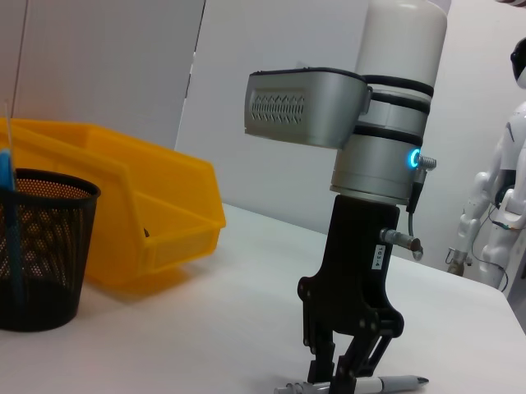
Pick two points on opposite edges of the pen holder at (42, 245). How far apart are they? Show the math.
Physical size ≈ 12.8 cm
Edges: (50, 171), (50, 329)
Apparent size = 329 - 171 = 158 px
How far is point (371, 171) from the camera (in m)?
0.309
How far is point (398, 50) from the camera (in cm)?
30.1
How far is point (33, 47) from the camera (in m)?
0.533
